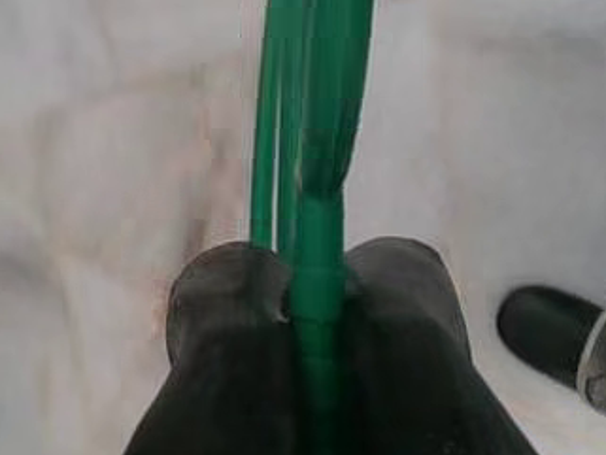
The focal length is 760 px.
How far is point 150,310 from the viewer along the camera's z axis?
2.350ft

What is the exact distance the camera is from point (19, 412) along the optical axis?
0.747m

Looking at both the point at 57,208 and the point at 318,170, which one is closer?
the point at 318,170

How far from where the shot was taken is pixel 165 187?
0.713 meters

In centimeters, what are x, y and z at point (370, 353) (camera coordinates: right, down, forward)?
(0.6, 1.2, 7.2)

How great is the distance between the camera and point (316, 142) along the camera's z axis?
79 mm

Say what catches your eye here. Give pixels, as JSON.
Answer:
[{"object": "thin green hanger", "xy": [321, 23]}]

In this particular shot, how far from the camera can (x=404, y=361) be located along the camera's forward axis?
2.75 inches

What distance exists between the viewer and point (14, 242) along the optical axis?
0.749 metres

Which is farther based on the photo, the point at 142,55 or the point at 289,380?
the point at 142,55

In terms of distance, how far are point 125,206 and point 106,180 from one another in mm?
33

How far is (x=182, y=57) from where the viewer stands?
715 mm

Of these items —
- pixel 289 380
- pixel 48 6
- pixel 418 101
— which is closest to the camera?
pixel 289 380

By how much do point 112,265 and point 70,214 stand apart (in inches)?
2.66

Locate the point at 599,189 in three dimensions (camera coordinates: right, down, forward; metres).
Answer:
(0.236, -0.029, 0.626)

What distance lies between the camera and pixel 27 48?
75.7cm

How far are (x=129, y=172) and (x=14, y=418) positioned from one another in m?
0.280

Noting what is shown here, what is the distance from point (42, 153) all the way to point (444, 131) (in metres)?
0.390
